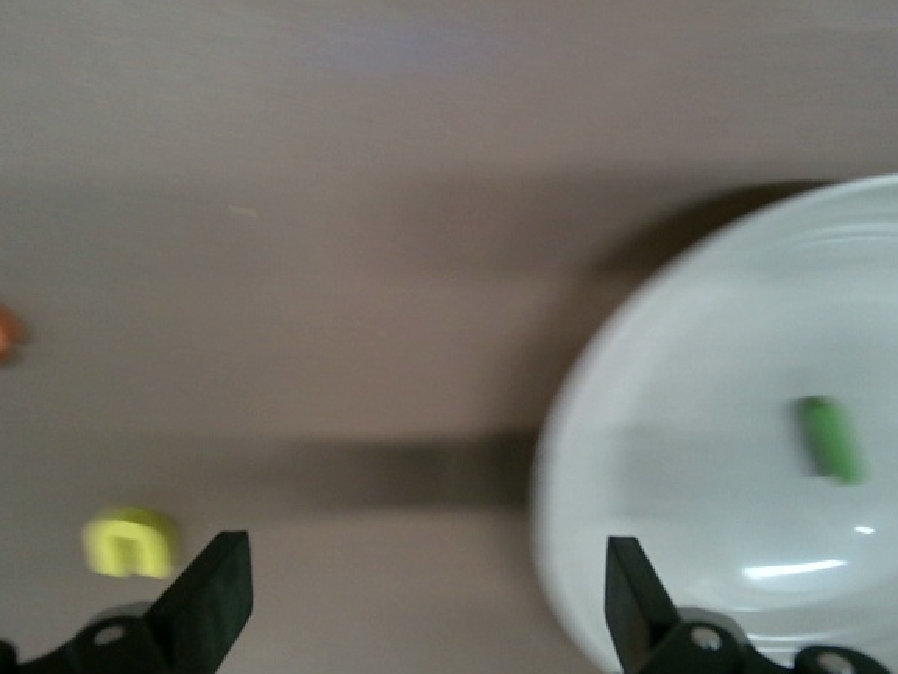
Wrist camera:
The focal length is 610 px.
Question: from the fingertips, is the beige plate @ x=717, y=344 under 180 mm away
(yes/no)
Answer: yes

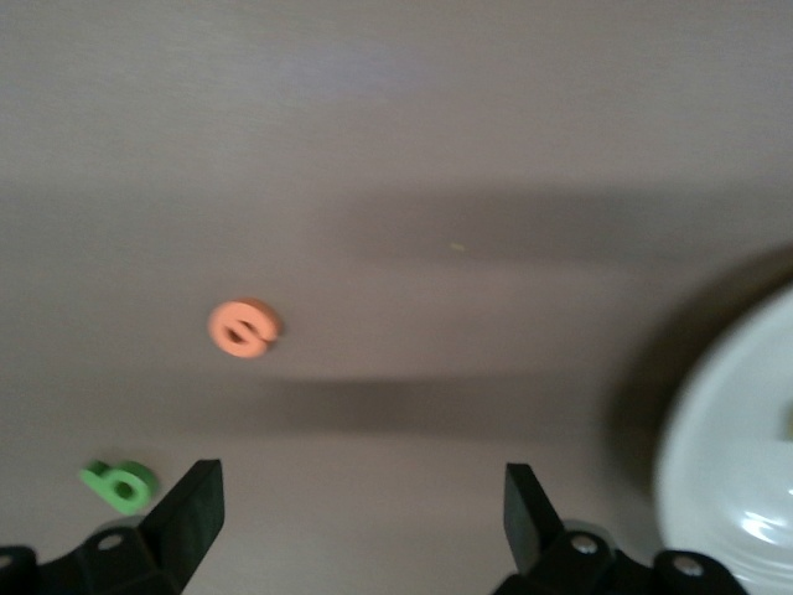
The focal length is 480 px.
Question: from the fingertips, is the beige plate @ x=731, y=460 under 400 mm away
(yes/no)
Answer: yes

